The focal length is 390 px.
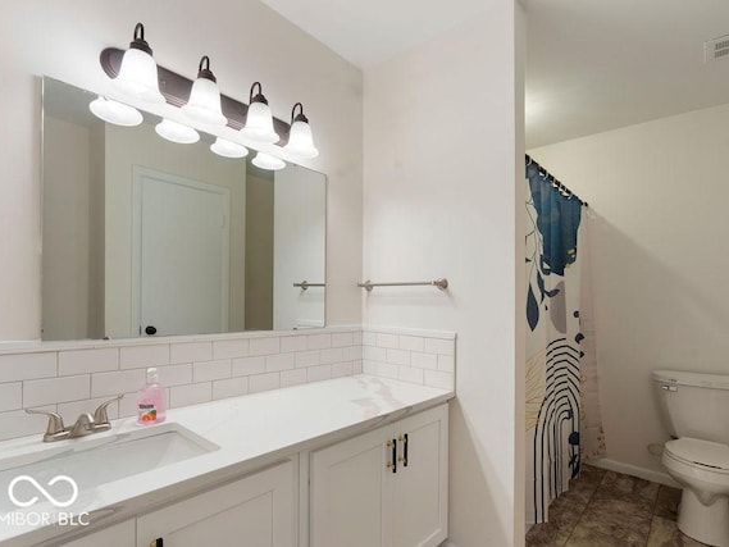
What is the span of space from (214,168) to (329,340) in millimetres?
917

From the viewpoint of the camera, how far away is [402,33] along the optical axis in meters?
1.82

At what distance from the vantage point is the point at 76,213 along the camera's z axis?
1218 mm

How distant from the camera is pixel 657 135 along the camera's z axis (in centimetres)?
251

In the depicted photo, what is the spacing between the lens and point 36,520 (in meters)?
0.72

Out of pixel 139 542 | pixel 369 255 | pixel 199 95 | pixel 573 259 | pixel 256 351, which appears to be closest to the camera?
pixel 139 542

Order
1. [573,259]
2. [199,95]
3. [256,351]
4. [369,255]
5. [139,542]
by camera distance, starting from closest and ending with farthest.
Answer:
[139,542] < [199,95] < [256,351] < [369,255] < [573,259]

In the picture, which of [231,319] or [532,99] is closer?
[231,319]

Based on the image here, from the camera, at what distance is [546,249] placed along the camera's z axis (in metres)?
2.11

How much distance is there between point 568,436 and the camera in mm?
2291

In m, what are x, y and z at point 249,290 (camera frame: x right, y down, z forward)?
(-0.48, 0.07, 1.64)

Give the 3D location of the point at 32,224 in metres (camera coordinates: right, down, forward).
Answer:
(-0.94, -0.14, 1.14)

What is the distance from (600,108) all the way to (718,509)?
228 cm

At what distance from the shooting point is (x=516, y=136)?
1.55 metres

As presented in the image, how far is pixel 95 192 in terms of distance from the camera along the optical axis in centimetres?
126

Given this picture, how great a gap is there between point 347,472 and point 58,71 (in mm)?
1499

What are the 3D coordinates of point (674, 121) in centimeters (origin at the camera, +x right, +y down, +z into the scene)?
(203, -100, 245)

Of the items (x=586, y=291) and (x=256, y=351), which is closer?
(x=256, y=351)

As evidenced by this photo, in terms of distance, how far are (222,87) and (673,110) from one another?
106 inches

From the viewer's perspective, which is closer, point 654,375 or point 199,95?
point 199,95

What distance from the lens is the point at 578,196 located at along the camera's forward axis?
9.23 feet

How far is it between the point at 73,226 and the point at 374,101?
148 centimetres

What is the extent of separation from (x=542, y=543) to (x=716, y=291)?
1799 millimetres
